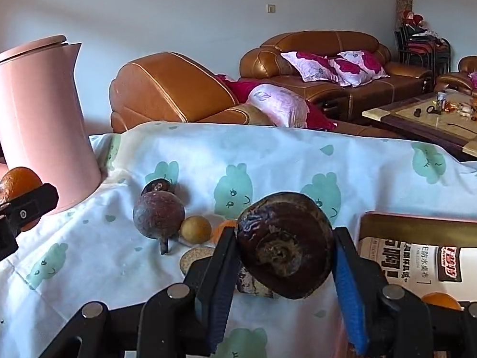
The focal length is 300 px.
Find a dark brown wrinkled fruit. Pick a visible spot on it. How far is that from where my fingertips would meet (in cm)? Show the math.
Where the fingertips would meet: at (285, 240), depth ≈ 12.9 cm
Dark brown wrinkled fruit: at (285, 251), depth ≈ 10.1 cm
Ahead = object depth - fingertip depth = 10.1 - 12.9 = -2.8 cm
Right of the fingertips ≈ 0.0 cm
Down from the fingertips ≈ -0.4 cm
Total distance = √(ahead² + right² + down²) = √((-2.8)² + 0.0² + (-0.4)²) = 2.8 cm
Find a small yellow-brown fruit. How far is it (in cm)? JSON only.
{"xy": [196, 228], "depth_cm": 25.7}
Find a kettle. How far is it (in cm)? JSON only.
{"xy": [40, 126], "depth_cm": 26.4}
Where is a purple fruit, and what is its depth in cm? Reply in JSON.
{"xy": [158, 215], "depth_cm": 24.6}
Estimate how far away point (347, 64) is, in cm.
266.6
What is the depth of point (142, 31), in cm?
198.0
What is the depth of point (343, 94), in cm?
224.7
